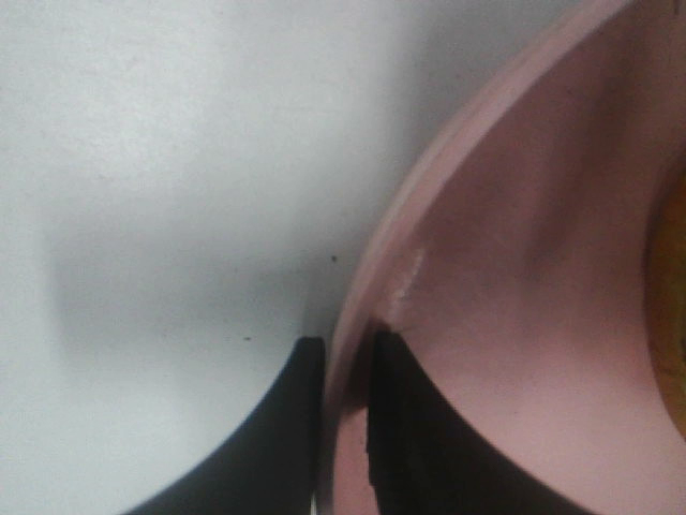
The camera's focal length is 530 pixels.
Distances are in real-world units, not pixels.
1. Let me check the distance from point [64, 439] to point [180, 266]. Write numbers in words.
Five centimetres.
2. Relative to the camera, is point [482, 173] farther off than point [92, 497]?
No.
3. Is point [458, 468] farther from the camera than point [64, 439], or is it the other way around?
Point [64, 439].
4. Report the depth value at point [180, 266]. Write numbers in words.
Eleven centimetres.
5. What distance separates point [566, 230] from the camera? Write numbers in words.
Eleven centimetres.
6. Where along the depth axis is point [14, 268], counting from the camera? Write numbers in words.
Eleven centimetres.
